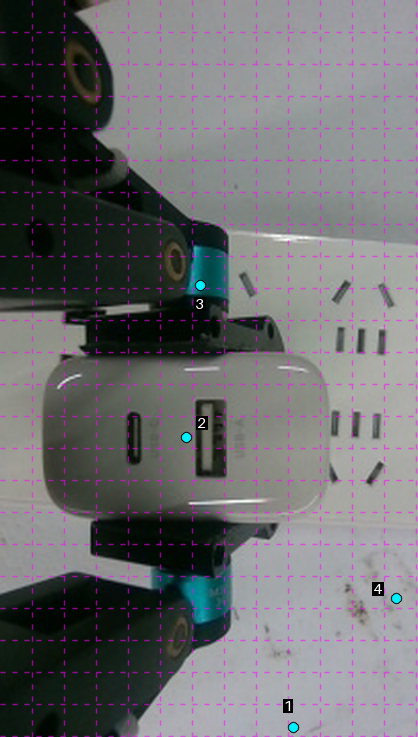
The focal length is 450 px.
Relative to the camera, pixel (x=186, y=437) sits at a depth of 0.091 m.
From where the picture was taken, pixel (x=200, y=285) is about 0.090 m away.
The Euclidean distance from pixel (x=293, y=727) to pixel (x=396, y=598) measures 0.060 m.
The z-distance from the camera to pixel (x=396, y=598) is 0.157 m.
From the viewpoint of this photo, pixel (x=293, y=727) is 0.156 m away.
